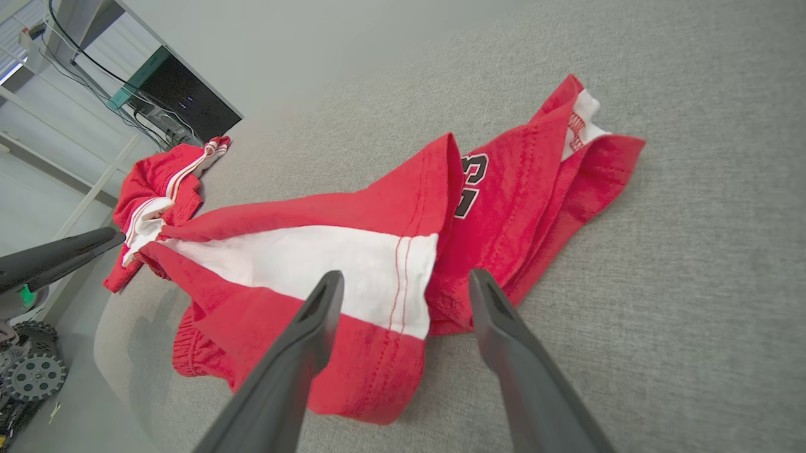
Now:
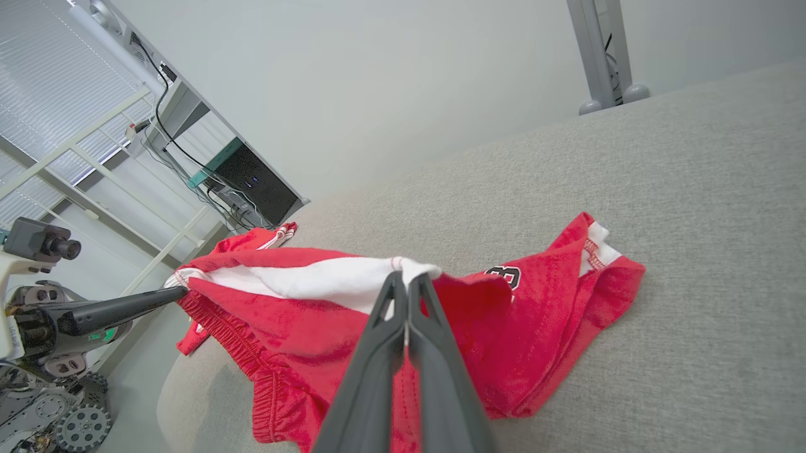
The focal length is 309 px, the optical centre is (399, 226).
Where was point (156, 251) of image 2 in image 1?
[87, 188]
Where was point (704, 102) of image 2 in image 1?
out of view
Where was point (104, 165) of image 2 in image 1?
[5, 86]
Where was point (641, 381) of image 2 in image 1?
[630, 281]
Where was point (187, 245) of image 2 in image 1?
[120, 178]
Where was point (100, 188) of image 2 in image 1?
[6, 115]
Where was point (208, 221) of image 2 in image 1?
[142, 152]
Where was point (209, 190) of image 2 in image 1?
[136, 112]
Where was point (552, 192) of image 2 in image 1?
[528, 74]
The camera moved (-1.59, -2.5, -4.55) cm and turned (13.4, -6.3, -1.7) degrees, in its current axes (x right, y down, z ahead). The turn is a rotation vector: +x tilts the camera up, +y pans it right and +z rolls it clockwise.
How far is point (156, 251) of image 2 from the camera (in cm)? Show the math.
In image 1: (87, 188)
Lens distortion: too large to triangulate
Estimated depth ~ 189.6 cm
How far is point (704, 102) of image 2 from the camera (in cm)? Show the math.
In image 1: out of view, so can't triangulate
Estimated depth ~ 26.9 cm
